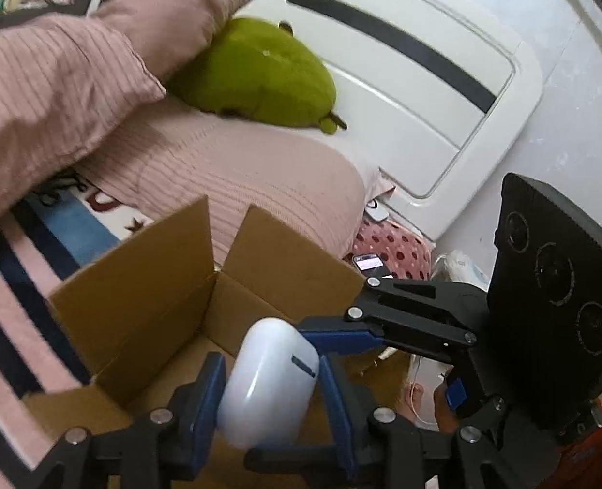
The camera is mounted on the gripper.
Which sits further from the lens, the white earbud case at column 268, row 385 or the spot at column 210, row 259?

the spot at column 210, row 259

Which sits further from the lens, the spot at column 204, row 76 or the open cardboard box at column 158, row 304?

the spot at column 204, row 76

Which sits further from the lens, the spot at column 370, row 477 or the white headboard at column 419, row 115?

the white headboard at column 419, row 115

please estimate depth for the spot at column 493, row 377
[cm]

10.7 cm

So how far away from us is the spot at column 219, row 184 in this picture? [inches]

15.3 in

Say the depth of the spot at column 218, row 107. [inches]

20.8 in

